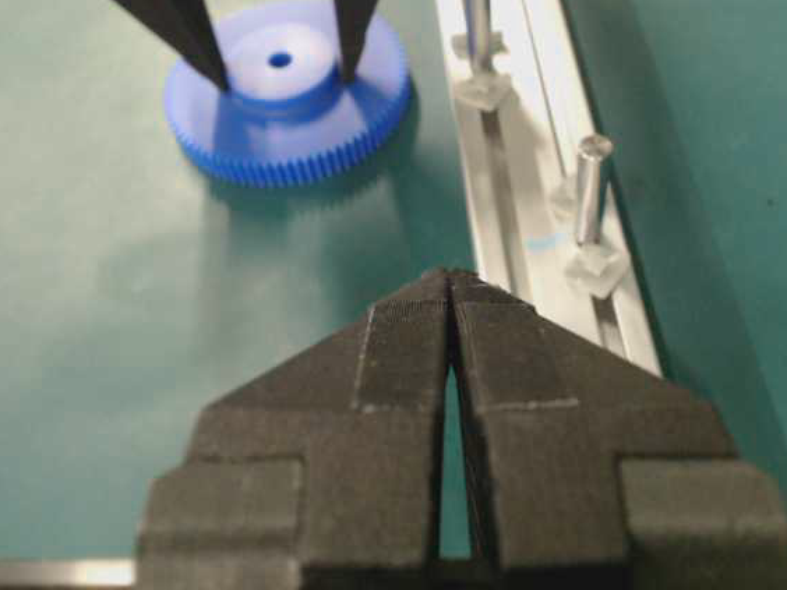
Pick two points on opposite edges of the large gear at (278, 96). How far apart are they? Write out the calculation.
True size ≈ 12.8 cm
Edge pixels: (174, 131), (405, 54)
Size in the image = √((405 - 174)² + (131 - 54)²) = 243 px
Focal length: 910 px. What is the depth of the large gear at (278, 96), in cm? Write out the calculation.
Depth = focal length × true size / size in the image = 910 × 12.8 / 243 = 47.9 cm
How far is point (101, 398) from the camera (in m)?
0.394
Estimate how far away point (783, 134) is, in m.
0.447
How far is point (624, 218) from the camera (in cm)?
42.2
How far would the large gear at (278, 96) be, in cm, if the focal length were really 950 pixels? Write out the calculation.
Depth = focal length × true size / size in the image = 950 × 12.8 / 243 = 50.0 cm
